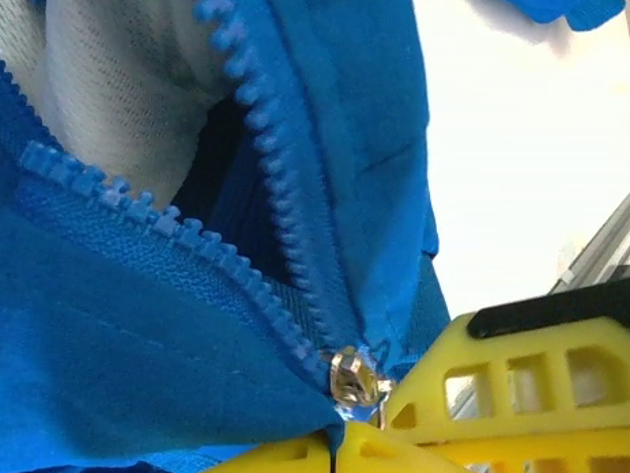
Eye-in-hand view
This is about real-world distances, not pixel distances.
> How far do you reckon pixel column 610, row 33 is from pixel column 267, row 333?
Approximately 0.522 m
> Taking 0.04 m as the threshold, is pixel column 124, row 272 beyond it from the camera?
Yes
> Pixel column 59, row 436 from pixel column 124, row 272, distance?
Approximately 0.032 m
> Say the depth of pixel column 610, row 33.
Approximately 0.484 m
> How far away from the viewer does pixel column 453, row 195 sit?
Approximately 0.280 m
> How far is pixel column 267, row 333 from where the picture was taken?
Approximately 0.089 m
